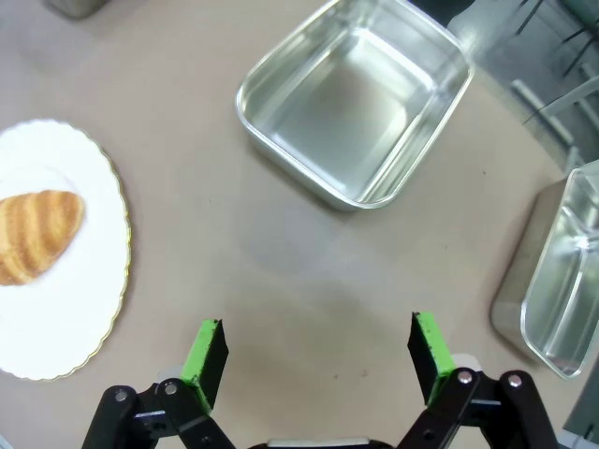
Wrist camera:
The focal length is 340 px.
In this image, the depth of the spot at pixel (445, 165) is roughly 27.9 cm.
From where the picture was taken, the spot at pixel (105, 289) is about 21.9 cm away.
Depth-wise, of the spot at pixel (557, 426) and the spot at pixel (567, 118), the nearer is the spot at pixel (557, 426).
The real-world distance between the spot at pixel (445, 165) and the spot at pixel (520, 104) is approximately 157.4 cm.
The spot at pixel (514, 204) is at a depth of 28.3 cm.
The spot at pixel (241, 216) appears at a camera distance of 25.2 cm.
